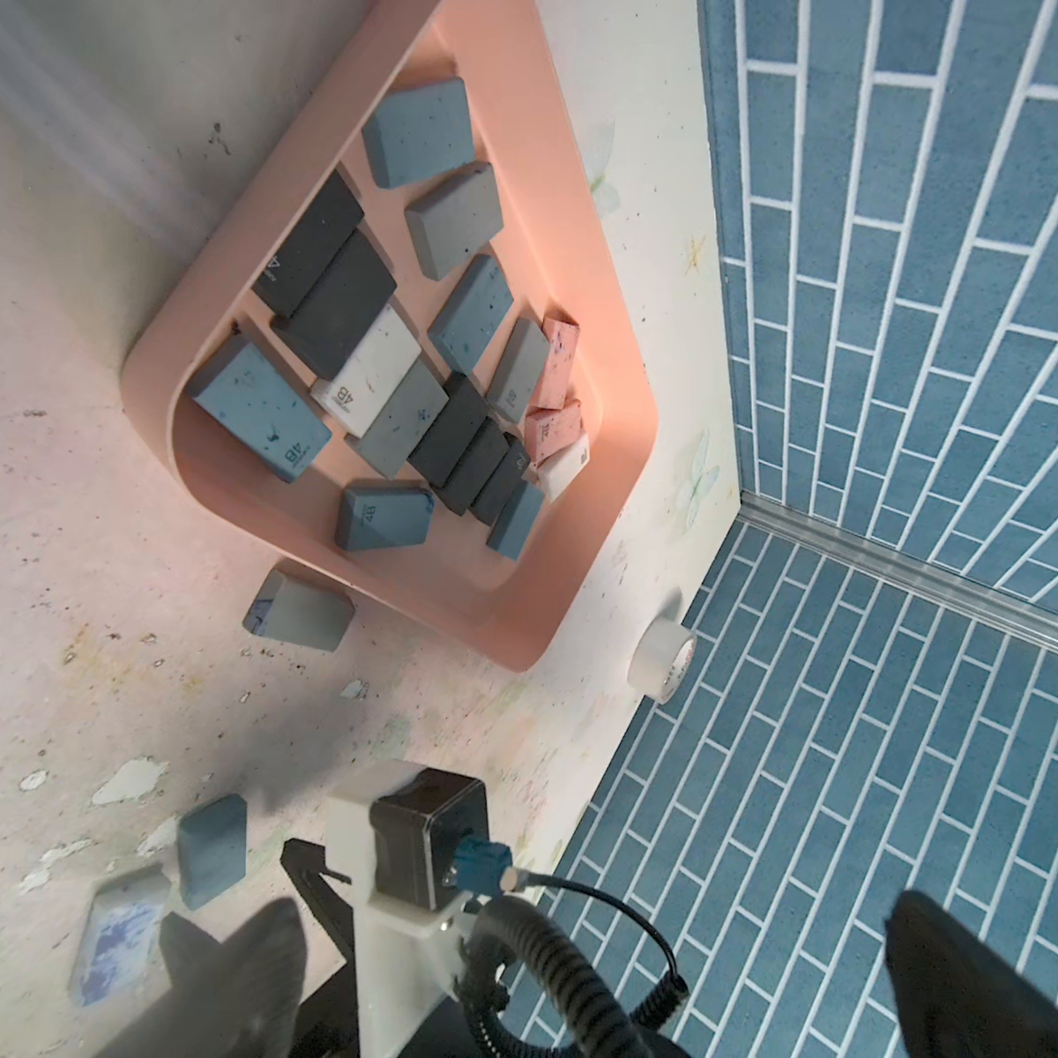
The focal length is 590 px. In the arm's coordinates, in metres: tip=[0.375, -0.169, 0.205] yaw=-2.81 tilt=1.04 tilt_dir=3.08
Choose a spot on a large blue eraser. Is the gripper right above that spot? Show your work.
Large blue eraser: pixel (417, 134)
Spot straight below the gripper: (24, 487)
Error right in the image: about 0.153 m
Error up in the image: about 0.052 m
Image right, in the arm's axes = (cos(yaw), sin(yaw)) = (cos(-2.81), sin(-2.81)) = (-0.946, -0.326)
Image up, in the arm's axes = (-sin(yaw), cos(yaw)) = (0.326, -0.946)
Move = error right * image right + error up * image up = 0.153 * (-0.946, -0.326) + 0.052 * (0.326, -0.946) = (-0.128, -0.099) m
Goal = tip + move = (0.375, -0.169) + (-0.128, -0.099) = (0.247, -0.268) m
Distance to move = sqrt((-0.128)^2 + (-0.099)^2) = 0.162 m
Lined up (within 0.02 m)? 0.162 >= 0.02, so no
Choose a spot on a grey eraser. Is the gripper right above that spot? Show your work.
Grey eraser: pixel (417, 402)
Spot straight below the gripper: (24, 487)
Error right in the image: about 0.125 m
Error up in the image: about -0.036 m (as if seen from straight overhead; perspective puts the point's pixel above the landing spot)
Image right, in the arm's axes = (cos(yaw), sin(yaw)) = (cos(-2.81), sin(-2.81)) = (-0.946, -0.326)
Image up, in the arm's axes = (-sin(yaw), cos(yaw)) = (0.326, -0.946)
Move = error right * image right + error up * image up = 0.125 * (-0.946, -0.326) + (-0.036) * (0.326, -0.946) = (-0.130, -0.007) m
Goal = tip + move = (0.375, -0.169) + (-0.130, -0.007) = (0.245, -0.176) m
Distance to move = sqrt((-0.130)^2 + (-0.007)^2) = 0.130 m
Lined up (within 0.02 m)? 0.130 >= 0.02, so no
